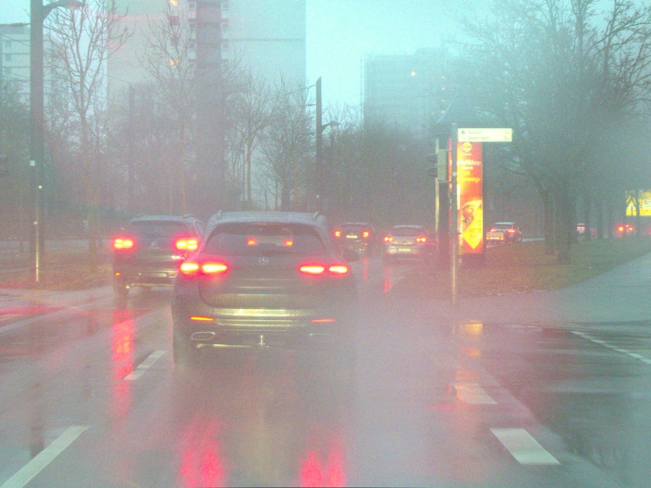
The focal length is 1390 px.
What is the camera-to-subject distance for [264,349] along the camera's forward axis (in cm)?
1298

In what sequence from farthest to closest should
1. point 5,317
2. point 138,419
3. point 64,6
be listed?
point 64,6, point 5,317, point 138,419

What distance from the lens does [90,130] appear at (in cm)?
3086

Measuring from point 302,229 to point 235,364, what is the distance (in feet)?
4.58

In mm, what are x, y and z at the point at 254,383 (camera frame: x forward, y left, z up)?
(13035, 662, -1300)

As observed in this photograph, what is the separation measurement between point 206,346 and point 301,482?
1535 millimetres

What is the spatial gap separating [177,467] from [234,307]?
1559 millimetres

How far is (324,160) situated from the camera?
1303cm

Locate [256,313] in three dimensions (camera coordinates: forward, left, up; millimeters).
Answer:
(13073, 652, -650)

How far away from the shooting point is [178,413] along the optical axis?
12887mm

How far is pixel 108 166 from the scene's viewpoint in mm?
30787

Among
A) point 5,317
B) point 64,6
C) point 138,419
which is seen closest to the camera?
point 138,419

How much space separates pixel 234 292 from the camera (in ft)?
42.8

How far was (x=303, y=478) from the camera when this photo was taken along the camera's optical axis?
12.9 m

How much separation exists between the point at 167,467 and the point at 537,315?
14.2 meters

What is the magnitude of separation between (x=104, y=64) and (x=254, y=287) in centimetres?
2376

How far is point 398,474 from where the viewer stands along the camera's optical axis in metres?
12.9

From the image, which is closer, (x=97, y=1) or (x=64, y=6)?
(x=64, y=6)

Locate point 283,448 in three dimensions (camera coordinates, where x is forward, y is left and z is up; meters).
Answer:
(12.95, 0.39, -1.89)

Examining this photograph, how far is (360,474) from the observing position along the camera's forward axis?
42.3 feet

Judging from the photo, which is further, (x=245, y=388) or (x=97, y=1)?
(x=97, y=1)

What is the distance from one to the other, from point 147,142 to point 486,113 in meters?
14.1

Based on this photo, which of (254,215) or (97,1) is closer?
(254,215)
